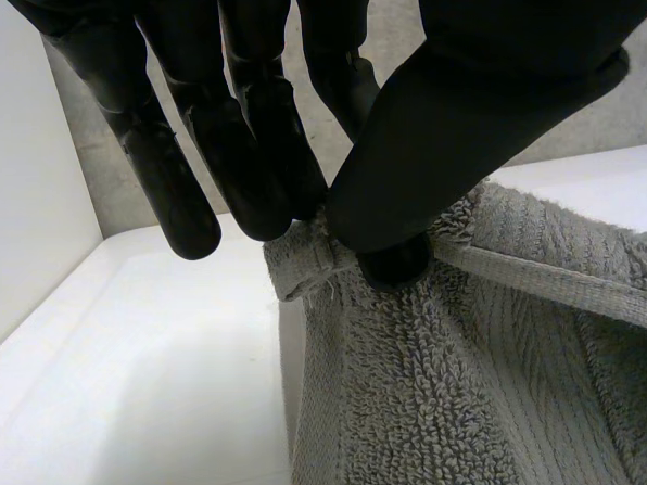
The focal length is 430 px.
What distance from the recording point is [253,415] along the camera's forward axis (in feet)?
0.778

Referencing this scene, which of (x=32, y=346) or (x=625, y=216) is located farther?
(x=625, y=216)

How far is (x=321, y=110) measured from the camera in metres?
0.679

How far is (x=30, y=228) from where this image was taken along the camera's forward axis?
46.8cm

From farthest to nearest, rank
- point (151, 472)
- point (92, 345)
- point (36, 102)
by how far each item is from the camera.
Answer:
point (36, 102) > point (92, 345) > point (151, 472)

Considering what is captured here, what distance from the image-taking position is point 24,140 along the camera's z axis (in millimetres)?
487

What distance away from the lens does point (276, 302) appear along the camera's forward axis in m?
0.360

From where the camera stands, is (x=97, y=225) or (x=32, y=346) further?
(x=97, y=225)

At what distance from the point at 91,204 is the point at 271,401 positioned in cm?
53.5

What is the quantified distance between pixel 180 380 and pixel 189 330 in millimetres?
64

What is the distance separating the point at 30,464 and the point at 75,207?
17.32 inches

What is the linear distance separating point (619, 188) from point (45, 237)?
28.09 inches

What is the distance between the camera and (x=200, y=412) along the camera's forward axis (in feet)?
0.802

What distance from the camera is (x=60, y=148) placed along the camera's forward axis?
22.47 inches

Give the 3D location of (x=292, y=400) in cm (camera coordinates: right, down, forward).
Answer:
(-1.8, 9.1, 24.3)

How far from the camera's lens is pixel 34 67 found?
0.538 meters

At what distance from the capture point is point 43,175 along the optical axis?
0.517 m

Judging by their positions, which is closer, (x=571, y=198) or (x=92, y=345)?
(x=92, y=345)

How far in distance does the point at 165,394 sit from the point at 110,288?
229mm

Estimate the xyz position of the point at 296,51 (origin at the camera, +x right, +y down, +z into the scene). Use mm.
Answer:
(-41, -290, 645)

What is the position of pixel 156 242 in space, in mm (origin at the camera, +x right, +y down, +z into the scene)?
(-231, 0, 585)

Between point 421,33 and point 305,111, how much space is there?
8.66 inches

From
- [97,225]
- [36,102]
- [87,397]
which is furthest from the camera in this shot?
[97,225]
